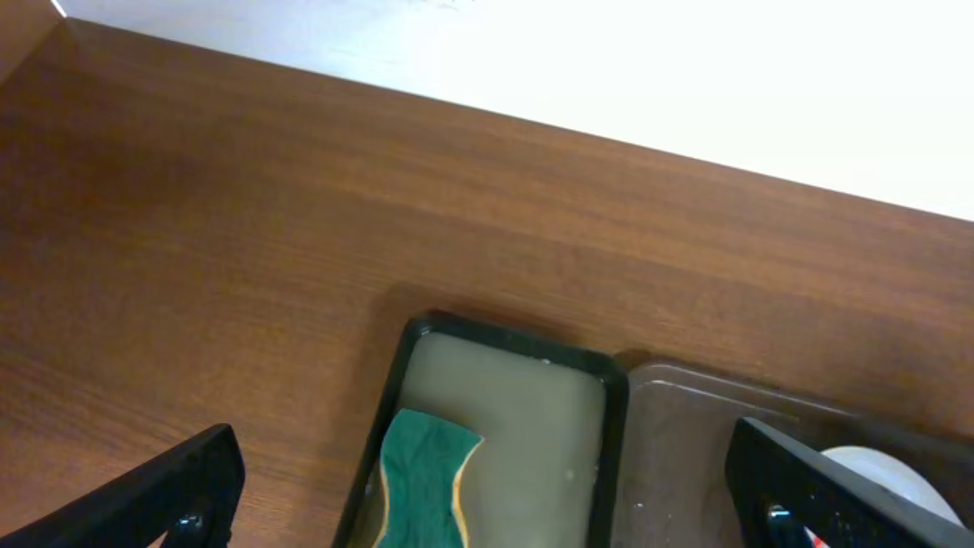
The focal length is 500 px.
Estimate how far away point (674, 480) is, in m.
0.405
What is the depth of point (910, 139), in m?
0.488
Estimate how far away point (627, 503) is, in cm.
39.3
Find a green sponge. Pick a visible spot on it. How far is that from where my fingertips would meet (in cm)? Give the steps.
Where the fingertips would meet: at (483, 449), depth ≈ 9.5 cm
Green sponge: at (428, 446), depth ≈ 37.1 cm
Forward = object depth - fingertip depth = 37.1 - 9.5 = 27.6 cm
Right of the fingertips ≈ -4.4 cm
Down from the fingertips ≈ 9.5 cm
Total distance = sqrt(forward^2 + right^2 + down^2) = sqrt(27.6^2 + (-4.4)^2 + 9.5^2) = 29.5 cm
